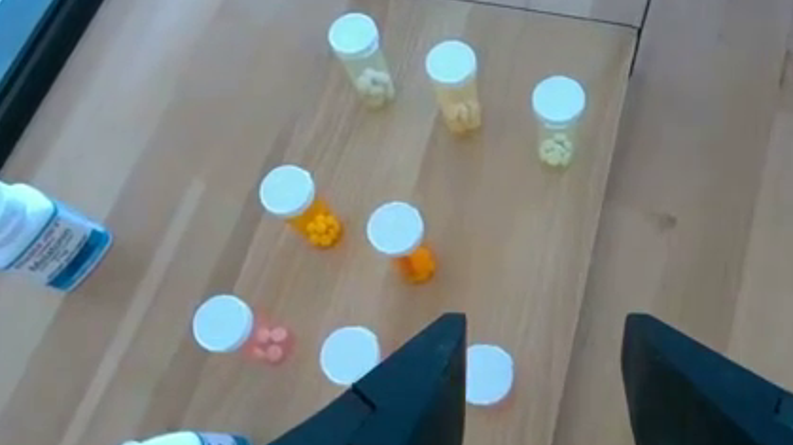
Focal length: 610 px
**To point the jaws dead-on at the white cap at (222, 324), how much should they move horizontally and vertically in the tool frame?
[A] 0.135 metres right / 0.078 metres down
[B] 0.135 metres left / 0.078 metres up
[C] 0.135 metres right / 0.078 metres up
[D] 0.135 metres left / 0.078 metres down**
D

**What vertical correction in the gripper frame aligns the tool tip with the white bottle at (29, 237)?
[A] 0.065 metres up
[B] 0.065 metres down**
B

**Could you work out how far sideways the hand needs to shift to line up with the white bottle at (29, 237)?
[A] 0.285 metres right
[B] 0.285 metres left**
B

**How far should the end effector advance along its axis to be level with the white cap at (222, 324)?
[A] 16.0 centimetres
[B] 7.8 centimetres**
A

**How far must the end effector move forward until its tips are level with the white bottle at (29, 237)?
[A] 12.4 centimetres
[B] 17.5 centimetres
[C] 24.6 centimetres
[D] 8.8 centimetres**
C

